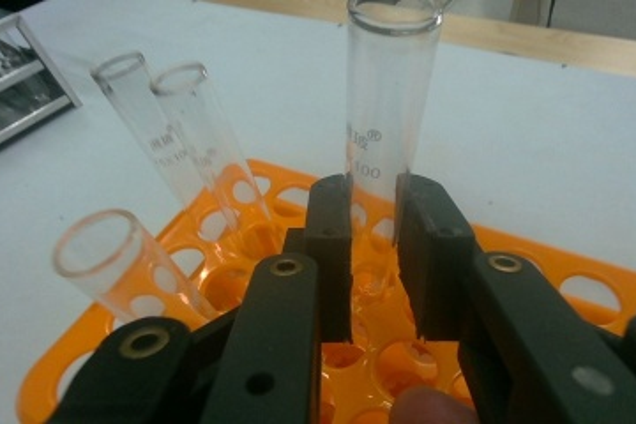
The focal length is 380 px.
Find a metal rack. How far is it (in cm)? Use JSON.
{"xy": [22, 92], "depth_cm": 28.7}
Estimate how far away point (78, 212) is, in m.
0.236
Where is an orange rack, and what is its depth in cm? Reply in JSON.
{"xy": [389, 363], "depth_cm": 11.6}
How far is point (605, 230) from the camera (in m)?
0.195
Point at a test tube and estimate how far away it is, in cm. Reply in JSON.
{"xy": [182, 89], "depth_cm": 9.9}
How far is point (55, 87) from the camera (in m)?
0.301
